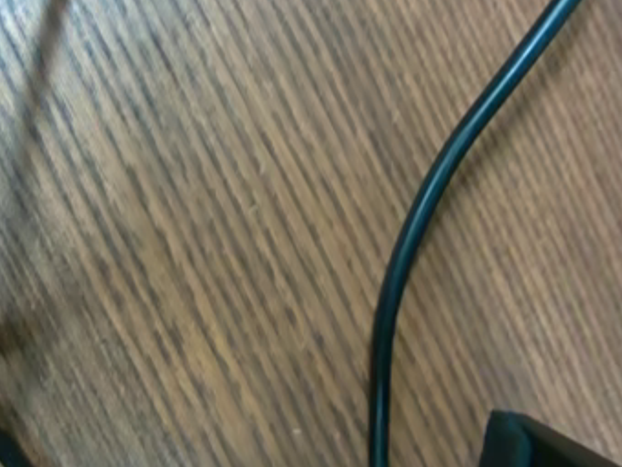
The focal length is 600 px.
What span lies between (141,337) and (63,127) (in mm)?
38

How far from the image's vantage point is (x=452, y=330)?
112mm

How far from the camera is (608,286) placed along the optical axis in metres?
0.119

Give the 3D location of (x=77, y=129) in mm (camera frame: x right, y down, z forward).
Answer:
(-39, -17, 94)

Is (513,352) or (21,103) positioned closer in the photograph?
(21,103)

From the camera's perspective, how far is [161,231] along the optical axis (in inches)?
3.86

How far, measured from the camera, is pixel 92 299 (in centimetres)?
9.6

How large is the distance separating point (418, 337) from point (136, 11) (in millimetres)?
75

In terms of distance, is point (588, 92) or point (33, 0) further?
point (588, 92)

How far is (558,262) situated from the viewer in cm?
11.6

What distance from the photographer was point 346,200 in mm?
106

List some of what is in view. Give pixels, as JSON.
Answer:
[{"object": "single strand", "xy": [445, 163]}]

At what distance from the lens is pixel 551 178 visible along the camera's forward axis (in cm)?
11.5

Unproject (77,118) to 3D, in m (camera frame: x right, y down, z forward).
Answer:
(-0.039, -0.019, 0.094)

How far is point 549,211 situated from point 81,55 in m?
0.087

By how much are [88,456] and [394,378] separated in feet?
0.181

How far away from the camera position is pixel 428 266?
0.110 m
